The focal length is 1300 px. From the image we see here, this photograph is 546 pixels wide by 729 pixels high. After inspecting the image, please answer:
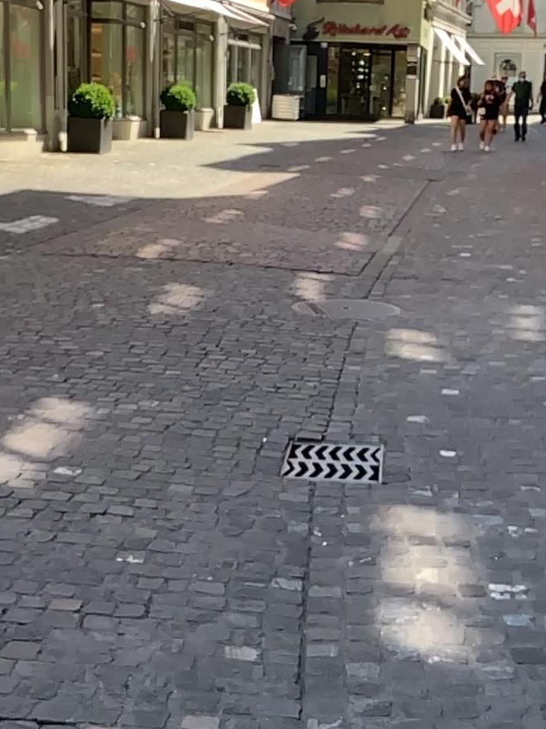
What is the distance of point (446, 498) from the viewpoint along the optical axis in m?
4.54

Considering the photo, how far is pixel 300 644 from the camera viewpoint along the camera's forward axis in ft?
10.8

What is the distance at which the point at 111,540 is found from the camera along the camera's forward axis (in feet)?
13.2

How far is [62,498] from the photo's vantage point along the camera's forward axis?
4.37 meters

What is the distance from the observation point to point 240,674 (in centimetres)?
311
